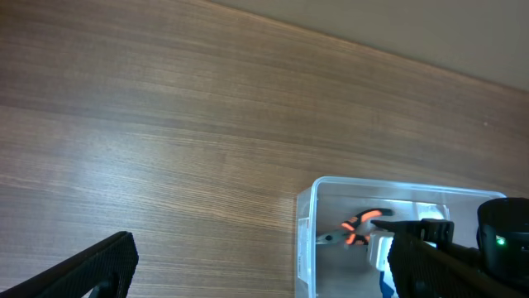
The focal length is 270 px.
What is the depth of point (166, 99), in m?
0.43
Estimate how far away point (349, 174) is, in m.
0.46
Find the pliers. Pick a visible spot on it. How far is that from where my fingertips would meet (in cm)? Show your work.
Where the fingertips would meet: at (263, 244), depth ~ 9.5 cm
Pliers: at (344, 234), depth ~ 42.5 cm
Ahead = object depth - fingertip depth = 42.5 - 9.5 = 33.0 cm
Right of the fingertips ~ 12.5 cm
Down from the fingertips ~ 10.1 cm
Straight-line distance = sqrt(ahead**2 + right**2 + down**2) = sqrt(33.0**2 + 12.5**2 + 10.1**2) = 36.7 cm
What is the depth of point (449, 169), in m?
0.51
